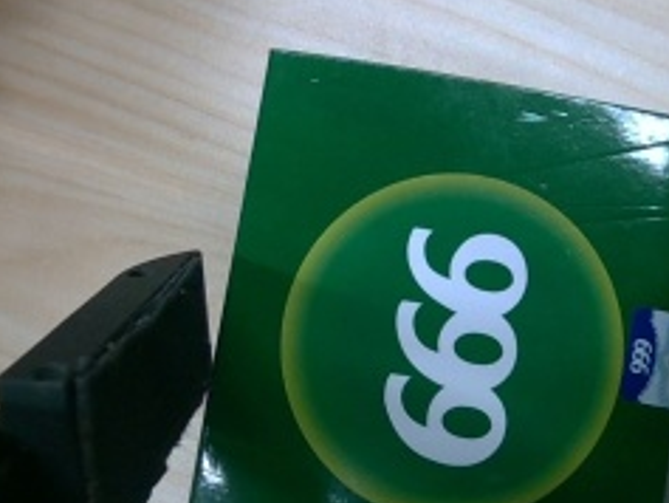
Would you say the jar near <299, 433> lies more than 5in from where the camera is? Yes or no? No jar in view, so I can't say.
How far into the scene is the spot at pixel <503, 481>, counting from the camera? Roughly is fine. The camera is 4in from the spot at pixel <503, 481>.
From where this photo was taken, how far away is the spot at pixel <86, 430>? Roughly is fine. Depth: 3in.
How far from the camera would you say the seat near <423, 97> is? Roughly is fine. The camera can't see the seat from here.
